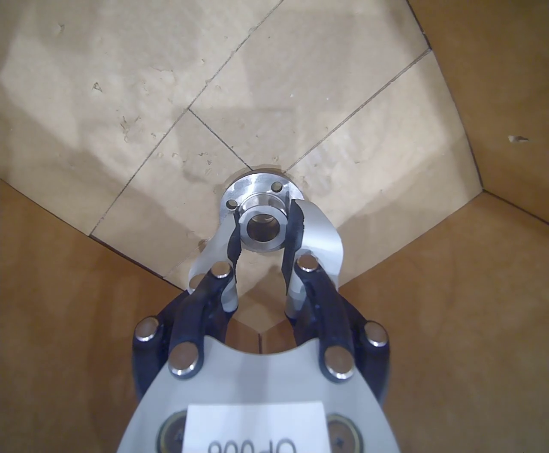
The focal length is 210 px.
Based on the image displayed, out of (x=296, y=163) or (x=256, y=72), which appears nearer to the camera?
(x=256, y=72)

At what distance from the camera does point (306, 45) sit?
0.303 ft

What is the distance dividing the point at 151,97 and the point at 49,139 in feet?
0.202

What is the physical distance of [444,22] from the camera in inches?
2.94

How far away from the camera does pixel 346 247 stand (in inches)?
6.07

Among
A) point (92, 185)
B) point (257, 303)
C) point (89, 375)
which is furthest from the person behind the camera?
point (257, 303)

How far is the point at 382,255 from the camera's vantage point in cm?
16.0

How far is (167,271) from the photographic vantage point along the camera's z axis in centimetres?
16.0

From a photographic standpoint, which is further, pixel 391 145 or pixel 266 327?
pixel 266 327

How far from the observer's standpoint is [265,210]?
0.120 meters

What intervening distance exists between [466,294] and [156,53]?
20.7 centimetres

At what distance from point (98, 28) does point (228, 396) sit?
0.148m

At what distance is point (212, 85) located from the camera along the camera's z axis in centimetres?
10.0

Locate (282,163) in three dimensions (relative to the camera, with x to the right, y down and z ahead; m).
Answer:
(0.010, -0.034, 0.122)

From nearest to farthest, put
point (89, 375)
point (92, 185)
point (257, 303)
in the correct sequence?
point (89, 375)
point (92, 185)
point (257, 303)

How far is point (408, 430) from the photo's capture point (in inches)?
3.65

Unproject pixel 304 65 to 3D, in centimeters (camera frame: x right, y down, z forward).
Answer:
(1.9, -7.5, 9.7)

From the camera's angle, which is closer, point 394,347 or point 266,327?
point 394,347

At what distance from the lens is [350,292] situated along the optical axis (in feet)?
0.545

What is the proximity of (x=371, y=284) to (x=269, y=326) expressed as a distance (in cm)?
10.4

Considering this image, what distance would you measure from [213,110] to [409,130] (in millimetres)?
110

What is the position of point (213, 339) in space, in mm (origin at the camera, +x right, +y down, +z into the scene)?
(-16, 37, 64)

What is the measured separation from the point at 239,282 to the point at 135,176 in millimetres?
104
